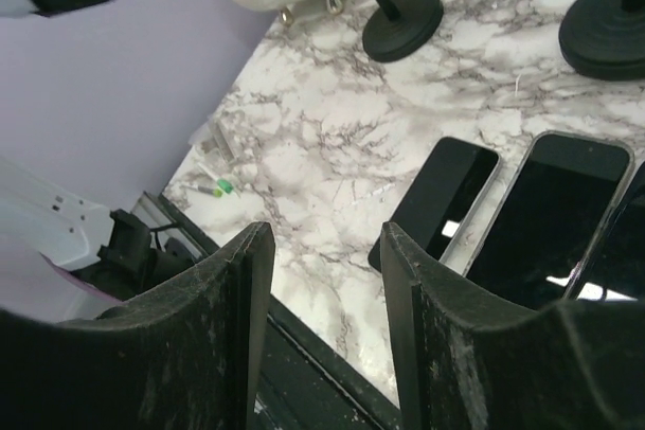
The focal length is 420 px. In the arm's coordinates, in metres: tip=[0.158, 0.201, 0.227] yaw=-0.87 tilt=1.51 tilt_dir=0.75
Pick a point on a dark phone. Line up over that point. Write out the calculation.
Dark phone: at (630, 263)
Going straight down, the gripper lands at: (513, 351)
Error right in the picture ≈ 0.089 m
Error up in the picture ≈ 0.039 m
Picture right, in the arm's axes = (cos(yaw), sin(yaw)) = (cos(-0.87), sin(-0.87)) = (0.645, -0.764)
Picture up, in the arm's axes = (-sin(yaw), cos(yaw)) = (0.764, 0.645)
Move = error right * picture right + error up * picture up = 0.089 * (0.645, -0.764) + 0.039 * (0.764, 0.645) = (0.087, -0.043) m
New position = tip + move = (0.158, 0.201) + (0.087, -0.043) = (0.245, 0.158) m
Length of the move = sqrt(0.087^2 + (-0.043)^2) = 0.097 m
Lined up before the move (within 0.02 m)? 0.097 >= 0.02, so no
